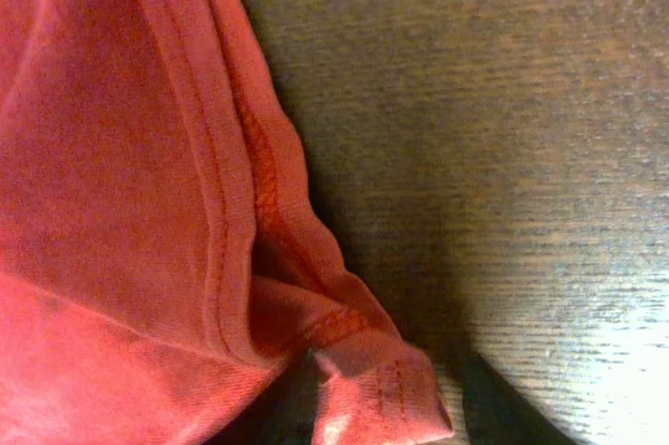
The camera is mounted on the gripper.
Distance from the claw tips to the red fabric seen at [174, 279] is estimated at 58 millimeters.
